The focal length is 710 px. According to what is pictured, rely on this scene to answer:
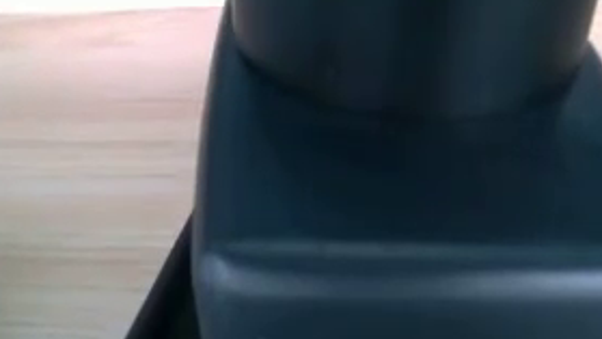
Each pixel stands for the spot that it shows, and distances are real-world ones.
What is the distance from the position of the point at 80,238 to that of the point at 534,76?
217 millimetres

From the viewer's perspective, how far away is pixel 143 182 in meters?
0.273

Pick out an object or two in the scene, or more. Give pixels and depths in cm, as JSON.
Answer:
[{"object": "dark bottle", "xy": [443, 266], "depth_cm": 5.0}]

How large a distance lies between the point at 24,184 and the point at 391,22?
256 mm

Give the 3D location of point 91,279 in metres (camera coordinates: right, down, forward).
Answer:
(-0.069, 0.037, 0.234)

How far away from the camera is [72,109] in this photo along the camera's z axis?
1.080ft

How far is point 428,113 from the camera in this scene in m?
0.061

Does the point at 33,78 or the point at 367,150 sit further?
the point at 33,78

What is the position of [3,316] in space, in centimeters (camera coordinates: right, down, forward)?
(-9.6, 4.8, 22.7)

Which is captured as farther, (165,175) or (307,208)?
(165,175)

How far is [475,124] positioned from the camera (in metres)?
0.061

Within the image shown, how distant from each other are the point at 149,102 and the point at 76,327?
13.2cm

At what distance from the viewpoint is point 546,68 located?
62 mm

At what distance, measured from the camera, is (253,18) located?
2.53 inches

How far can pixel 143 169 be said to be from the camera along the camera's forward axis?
0.280 m

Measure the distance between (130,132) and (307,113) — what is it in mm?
253

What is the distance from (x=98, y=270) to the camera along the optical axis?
0.236 meters
